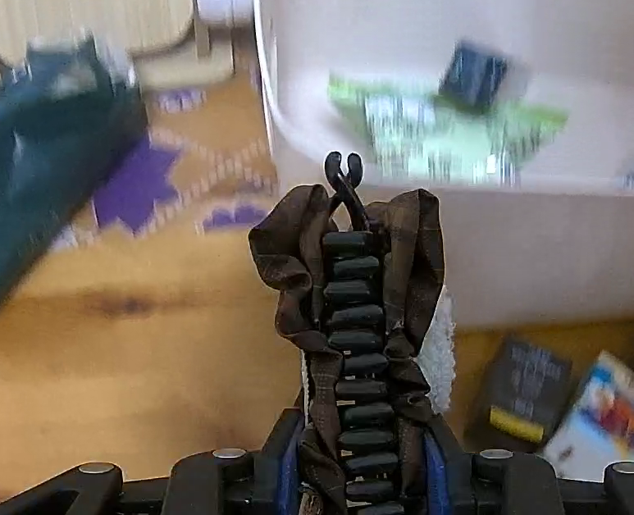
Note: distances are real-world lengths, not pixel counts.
(1) Please determine how far apart point [608, 65] and point [549, 362] are. Round it. Reply in plain English.
Solution: It's about 25 cm.
(2) What depth does the camera see point [254, 433] at? Round it. Reply in plain English.
Solution: About 26 cm.
(3) What is the distance between point [254, 433] and point [200, 262], measured point to point? Round it. Reply in plain English.
Solution: About 9 cm.
(4) Which is nearest the camera out of point [547, 221] and point [549, 362]? Reply in plain English.
Solution: That's point [547, 221].
(5) Point [498, 188] closer than 8.4 cm to the lens? Reply YES or NO.
Solution: NO
(6) Does point [177, 444] appear deeper in the image than point [200, 262]? Reply YES or NO.
Solution: NO
(7) Please tell me the depth of point [608, 65] as seen from the camera. Round it. Reply in plain English.
Solution: About 38 cm.
